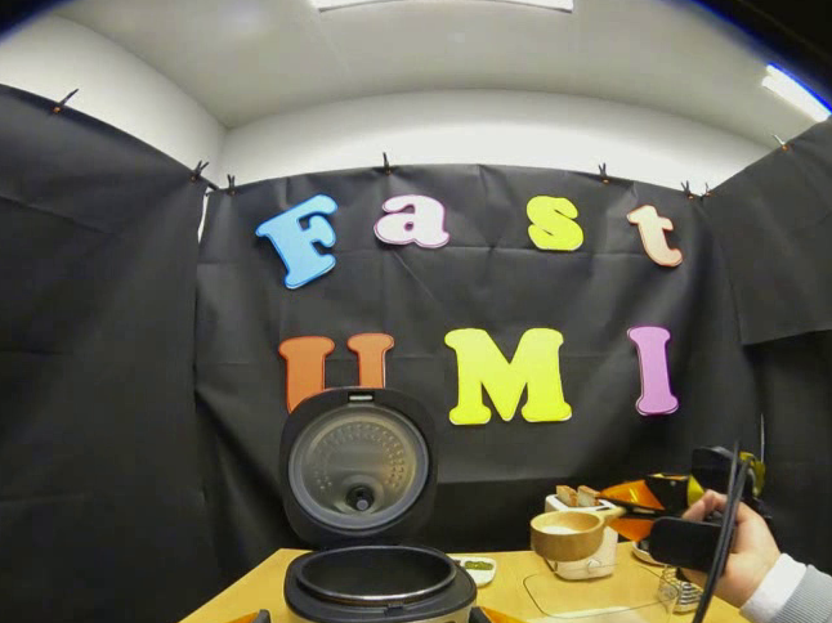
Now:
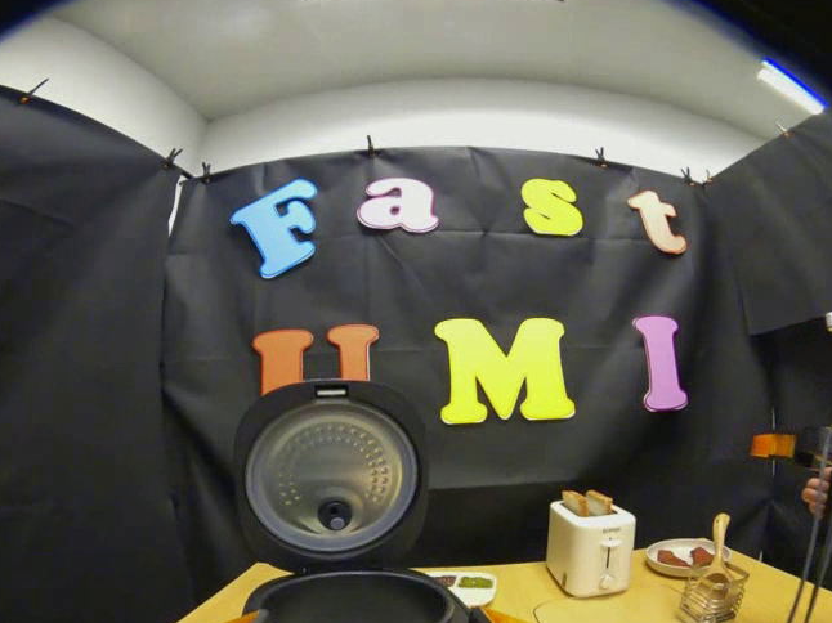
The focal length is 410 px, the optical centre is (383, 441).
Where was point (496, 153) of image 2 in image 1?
[503, 171]
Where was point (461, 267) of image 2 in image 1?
[470, 280]
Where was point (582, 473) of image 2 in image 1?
[578, 470]
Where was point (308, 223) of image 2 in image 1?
[328, 237]
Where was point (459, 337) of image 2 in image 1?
[466, 346]
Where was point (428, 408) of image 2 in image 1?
[437, 410]
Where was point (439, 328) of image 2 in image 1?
[449, 337]
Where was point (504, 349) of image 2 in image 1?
[507, 357]
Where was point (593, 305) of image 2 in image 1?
[590, 316]
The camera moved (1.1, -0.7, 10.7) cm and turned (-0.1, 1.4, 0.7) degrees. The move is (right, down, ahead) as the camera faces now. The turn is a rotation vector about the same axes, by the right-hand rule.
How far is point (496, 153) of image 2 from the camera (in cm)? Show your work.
Match in image 1: (503, 171)
Lens distortion: too large to triangulate
Depth ≈ 94.3 cm
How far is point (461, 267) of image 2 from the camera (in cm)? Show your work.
Match in image 1: (470, 280)
Lens distortion: too large to triangulate
Depth ≈ 98.9 cm
